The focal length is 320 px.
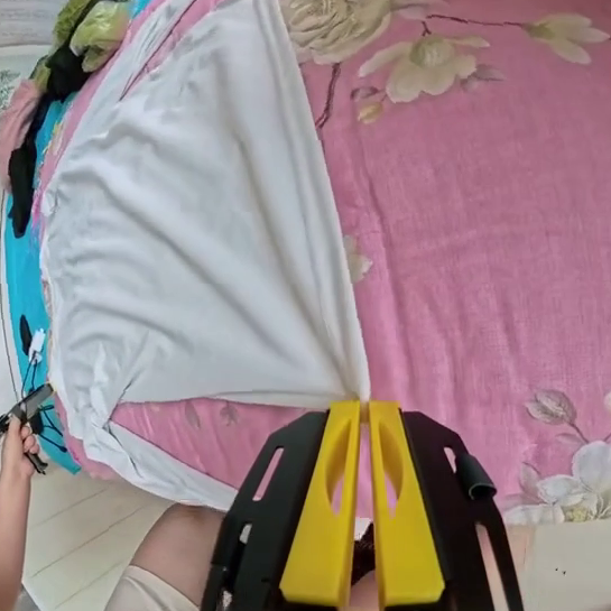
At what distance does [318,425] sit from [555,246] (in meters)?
0.149

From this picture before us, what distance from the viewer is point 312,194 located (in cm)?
21.6

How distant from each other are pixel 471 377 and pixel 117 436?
0.483m

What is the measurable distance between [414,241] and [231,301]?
147mm

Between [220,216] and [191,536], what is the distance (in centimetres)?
53.2

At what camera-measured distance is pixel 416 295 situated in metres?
0.179

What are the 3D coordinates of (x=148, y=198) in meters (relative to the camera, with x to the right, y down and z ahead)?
(-0.167, -0.121, 0.322)

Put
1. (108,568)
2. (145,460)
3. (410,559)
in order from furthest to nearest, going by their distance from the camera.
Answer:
(108,568), (145,460), (410,559)

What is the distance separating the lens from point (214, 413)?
280 millimetres

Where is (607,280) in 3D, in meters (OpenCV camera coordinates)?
(0.150, -0.026, 0.117)

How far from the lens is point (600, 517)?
113 millimetres

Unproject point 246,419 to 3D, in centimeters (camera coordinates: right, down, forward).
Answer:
(-5.4, 9.5, 25.9)

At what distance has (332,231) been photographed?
0.680ft

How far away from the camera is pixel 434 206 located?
0.560 ft

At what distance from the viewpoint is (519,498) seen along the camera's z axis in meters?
0.143

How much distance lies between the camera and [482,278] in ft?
0.514

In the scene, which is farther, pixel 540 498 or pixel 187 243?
pixel 187 243

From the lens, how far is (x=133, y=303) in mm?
333

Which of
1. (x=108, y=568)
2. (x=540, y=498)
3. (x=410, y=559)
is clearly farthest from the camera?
(x=108, y=568)

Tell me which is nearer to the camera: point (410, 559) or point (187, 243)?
point (410, 559)

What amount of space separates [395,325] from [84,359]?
1.533ft

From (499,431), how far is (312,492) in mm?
140

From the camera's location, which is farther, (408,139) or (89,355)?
(89,355)
